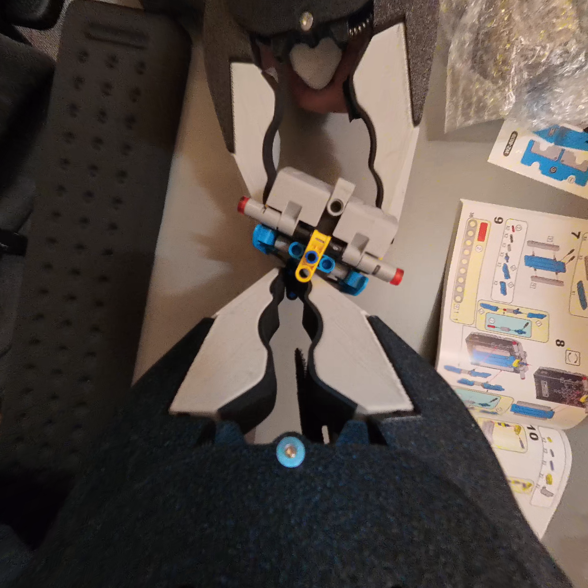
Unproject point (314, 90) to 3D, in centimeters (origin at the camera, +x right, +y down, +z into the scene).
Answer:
(1.3, -12.8, 15.5)

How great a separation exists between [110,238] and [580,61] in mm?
364

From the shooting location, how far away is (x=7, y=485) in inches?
8.36

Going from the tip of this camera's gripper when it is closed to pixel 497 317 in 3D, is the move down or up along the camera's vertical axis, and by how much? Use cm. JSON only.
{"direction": "down", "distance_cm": 3.5}

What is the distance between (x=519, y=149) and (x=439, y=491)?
0.28 m

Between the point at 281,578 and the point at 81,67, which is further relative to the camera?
the point at 81,67

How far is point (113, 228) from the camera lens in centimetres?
20.1

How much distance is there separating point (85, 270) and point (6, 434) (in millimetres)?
158

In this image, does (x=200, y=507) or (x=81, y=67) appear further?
(x=81, y=67)

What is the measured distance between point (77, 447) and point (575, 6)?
0.49 meters

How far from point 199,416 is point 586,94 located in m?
0.32

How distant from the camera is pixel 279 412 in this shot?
226mm

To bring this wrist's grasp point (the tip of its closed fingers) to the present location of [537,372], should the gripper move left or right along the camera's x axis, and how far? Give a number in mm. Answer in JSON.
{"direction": "right", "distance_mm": 200}

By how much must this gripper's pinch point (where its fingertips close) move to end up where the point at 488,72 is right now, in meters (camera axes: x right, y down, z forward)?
(0.138, -0.141, 0.022)

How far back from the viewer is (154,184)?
207 millimetres

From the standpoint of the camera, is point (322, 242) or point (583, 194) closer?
point (322, 242)

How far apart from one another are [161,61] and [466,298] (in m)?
0.32

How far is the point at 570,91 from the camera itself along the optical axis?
0.18 meters

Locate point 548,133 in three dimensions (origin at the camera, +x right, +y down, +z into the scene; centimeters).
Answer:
(21.4, -13.5, 20.8)

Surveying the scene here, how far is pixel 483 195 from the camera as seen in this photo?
21.3cm

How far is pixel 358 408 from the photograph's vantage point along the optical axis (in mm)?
64

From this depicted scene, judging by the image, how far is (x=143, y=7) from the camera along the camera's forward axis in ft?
0.67

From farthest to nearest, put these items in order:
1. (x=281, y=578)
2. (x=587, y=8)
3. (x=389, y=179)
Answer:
(x=587, y=8), (x=389, y=179), (x=281, y=578)

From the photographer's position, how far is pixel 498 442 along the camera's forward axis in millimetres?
211

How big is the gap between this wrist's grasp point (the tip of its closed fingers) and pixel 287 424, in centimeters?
15.4

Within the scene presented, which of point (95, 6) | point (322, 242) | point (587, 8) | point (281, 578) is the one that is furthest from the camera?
point (95, 6)

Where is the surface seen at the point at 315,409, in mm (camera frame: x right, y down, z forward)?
(7, 35, 75)
